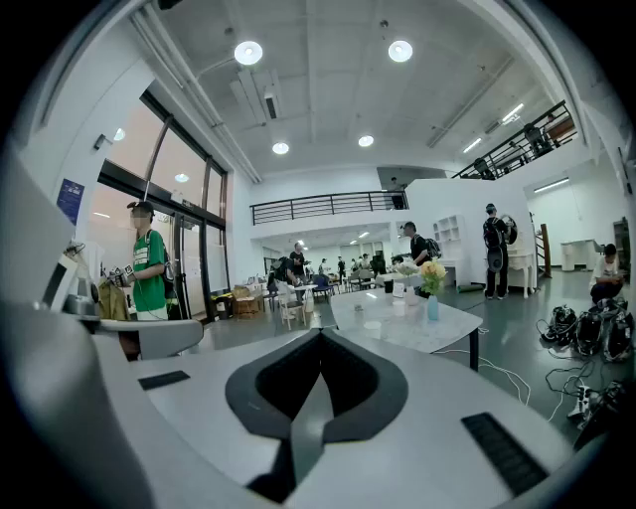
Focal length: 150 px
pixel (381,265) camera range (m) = 4.464
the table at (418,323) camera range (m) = 0.635
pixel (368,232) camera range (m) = 5.835
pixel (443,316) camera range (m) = 0.626
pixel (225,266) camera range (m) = 4.066
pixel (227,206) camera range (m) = 4.126
